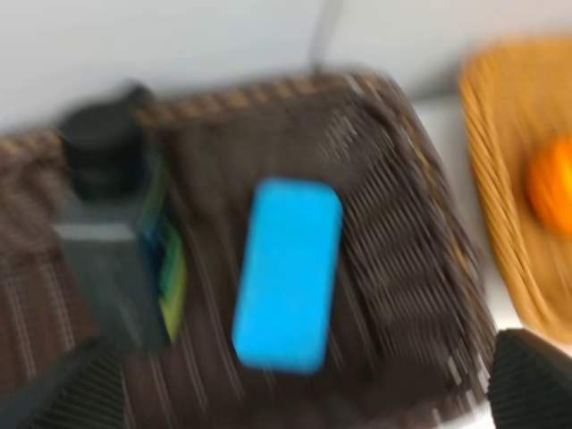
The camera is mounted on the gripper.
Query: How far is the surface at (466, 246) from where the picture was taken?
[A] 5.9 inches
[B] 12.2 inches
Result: [B] 12.2 inches
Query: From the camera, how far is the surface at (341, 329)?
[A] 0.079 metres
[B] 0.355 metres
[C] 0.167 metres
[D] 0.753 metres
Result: [B] 0.355 metres
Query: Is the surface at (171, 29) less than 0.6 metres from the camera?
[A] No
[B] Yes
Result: [B] Yes
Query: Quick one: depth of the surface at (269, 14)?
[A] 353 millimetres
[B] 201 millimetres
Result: [A] 353 millimetres
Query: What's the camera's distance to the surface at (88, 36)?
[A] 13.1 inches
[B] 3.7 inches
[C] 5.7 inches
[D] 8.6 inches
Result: [A] 13.1 inches
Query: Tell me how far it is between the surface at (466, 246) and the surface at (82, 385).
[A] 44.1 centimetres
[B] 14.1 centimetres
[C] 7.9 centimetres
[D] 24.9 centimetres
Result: [D] 24.9 centimetres
